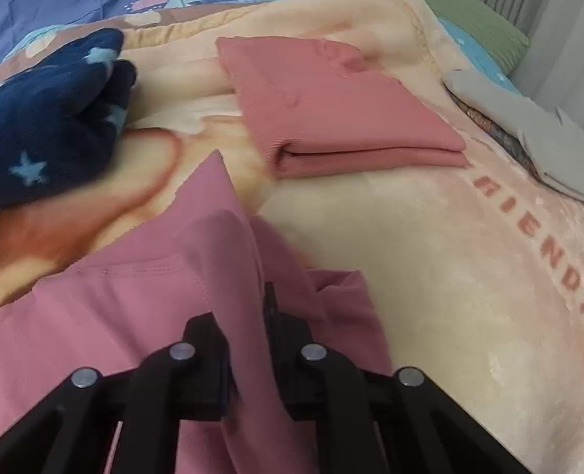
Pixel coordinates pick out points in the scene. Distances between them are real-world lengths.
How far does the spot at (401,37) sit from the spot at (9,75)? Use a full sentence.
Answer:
Between the spot at (9,75) and the spot at (401,37), the distance is 0.672 metres.
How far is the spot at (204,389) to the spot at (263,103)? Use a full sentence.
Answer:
The actual distance between the spot at (204,389) and the spot at (263,103) is close to 0.232 metres.
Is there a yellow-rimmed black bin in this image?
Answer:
No
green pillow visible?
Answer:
Yes
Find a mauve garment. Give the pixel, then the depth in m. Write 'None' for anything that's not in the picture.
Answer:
(121,326), 0.131 metres
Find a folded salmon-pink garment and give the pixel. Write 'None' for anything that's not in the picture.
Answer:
(337,109)
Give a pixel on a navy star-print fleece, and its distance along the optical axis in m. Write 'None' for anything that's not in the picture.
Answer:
(2,140), 0.129 metres
